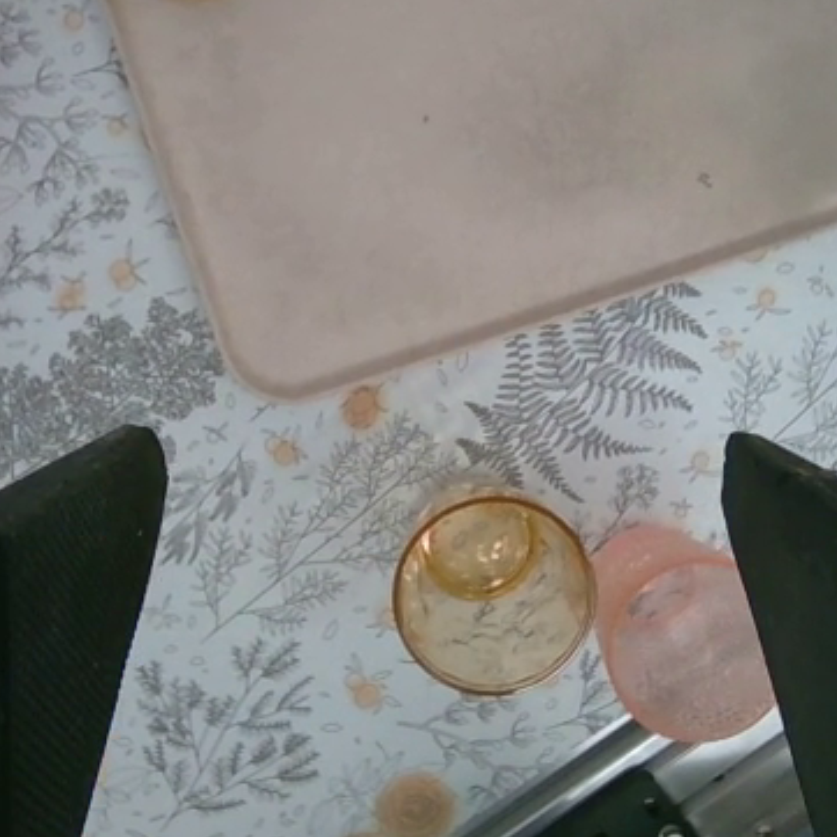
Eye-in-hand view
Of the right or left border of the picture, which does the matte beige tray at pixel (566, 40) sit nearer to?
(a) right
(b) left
a
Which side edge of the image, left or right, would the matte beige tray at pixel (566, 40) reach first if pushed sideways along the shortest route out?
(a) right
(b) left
a
